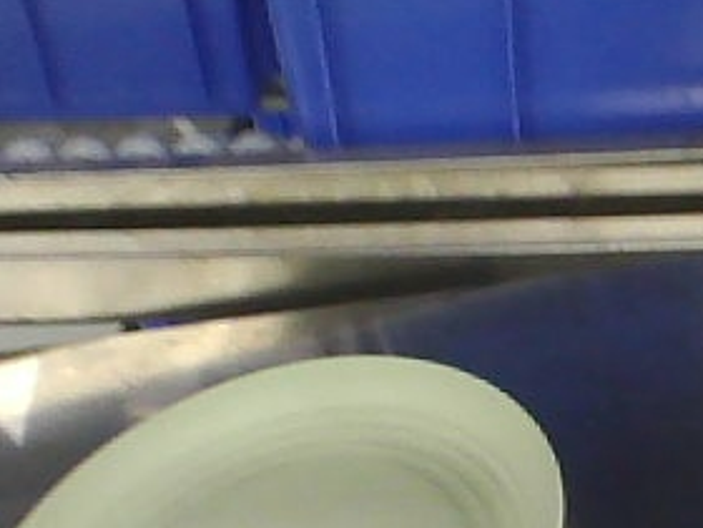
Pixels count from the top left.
Looking at this photo, what's the depth of the spot at pixel x=116, y=26?
Answer: Along the camera's viewing axis, the spot at pixel x=116, y=26 is 76.9 centimeters out.
what's the real distance the spot at pixel x=377, y=308 to the spot at pixel x=385, y=220
Answer: As the crow flies, the spot at pixel x=377, y=308 to the spot at pixel x=385, y=220 is 5.8 centimeters.
In this picture, how far from the camera is the spot at pixel x=307, y=38?
Answer: The spot at pixel x=307, y=38 lies at roughly 66.0 centimeters from the camera.
please estimate depth for the spot at pixel x=385, y=220
Answer: Looking through the camera, the spot at pixel x=385, y=220 is about 67.5 centimeters away.
What depth does the camera see the spot at pixel x=505, y=202 at?
Answer: Measured from the camera, the spot at pixel x=505, y=202 is 66.3 centimeters away.
Please give distance of the spot at pixel x=505, y=202 from the spot at pixel x=116, y=26.
Answer: The direct distance between the spot at pixel x=505, y=202 and the spot at pixel x=116, y=26 works out to 27.1 centimeters.
